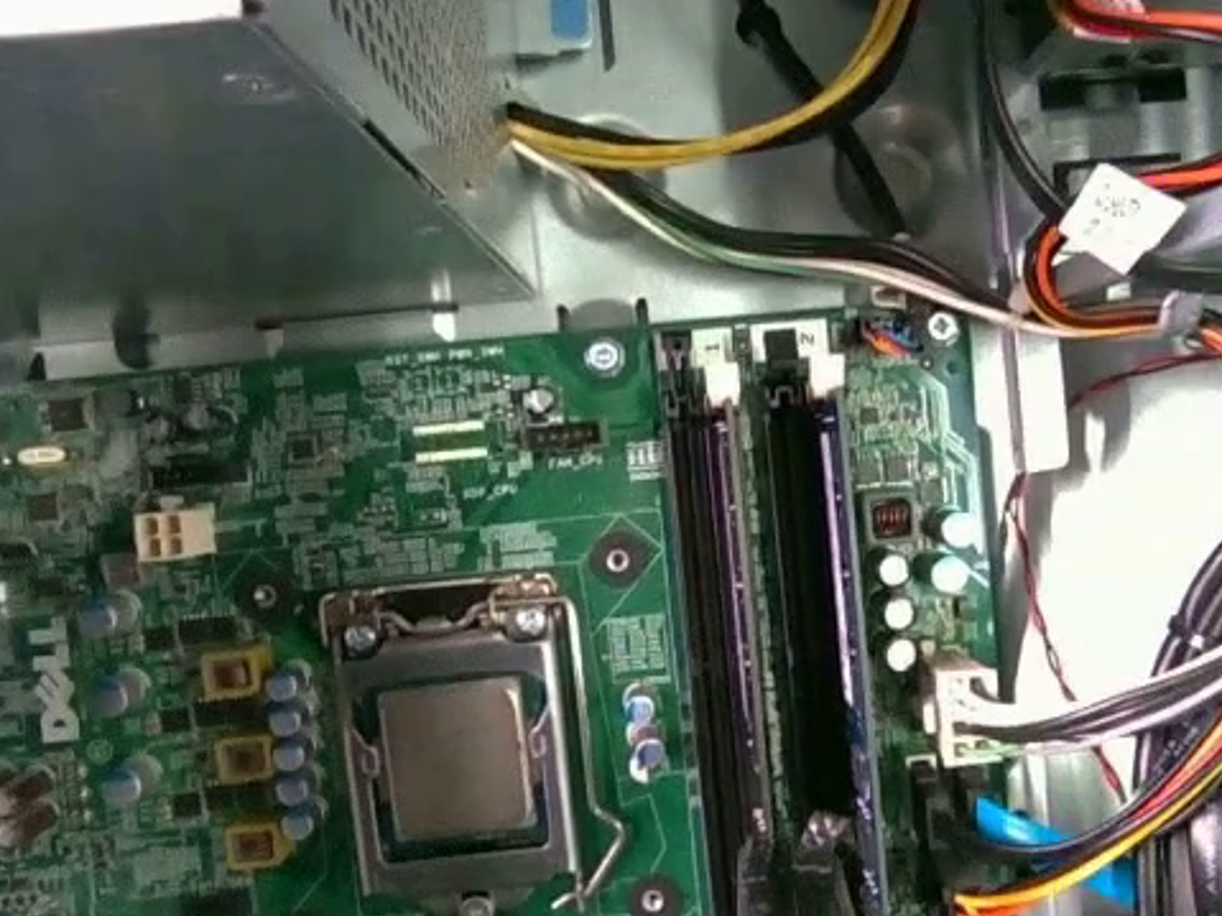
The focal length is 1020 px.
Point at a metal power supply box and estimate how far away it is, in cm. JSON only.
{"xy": [169, 139], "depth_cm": 9.7}
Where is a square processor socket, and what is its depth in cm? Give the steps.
Position in the image: (457, 761)
Opposite edges: (448, 683), (465, 840)
Size in pixels = sqrt((465 - 448)^2 + (840 - 683)^2) = 158 px
Real size: about 3.4 cm
Depth = focal length * real size / size in pixels = 1020 * 3.4 / 158 = 21.9 cm
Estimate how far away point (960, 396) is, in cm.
21.9
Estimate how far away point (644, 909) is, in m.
0.220
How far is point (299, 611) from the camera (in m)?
0.214
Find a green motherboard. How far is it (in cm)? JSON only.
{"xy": [225, 422], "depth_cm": 21.1}
